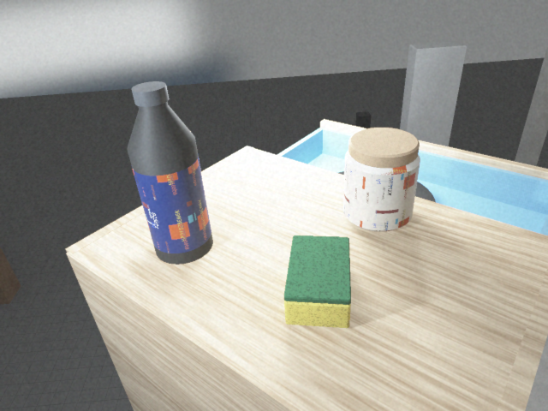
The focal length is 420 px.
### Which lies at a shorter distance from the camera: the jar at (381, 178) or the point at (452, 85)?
The jar at (381, 178)

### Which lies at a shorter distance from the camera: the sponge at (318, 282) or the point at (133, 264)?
The sponge at (318, 282)

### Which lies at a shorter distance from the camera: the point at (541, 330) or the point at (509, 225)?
The point at (541, 330)

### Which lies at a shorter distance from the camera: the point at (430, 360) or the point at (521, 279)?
The point at (430, 360)

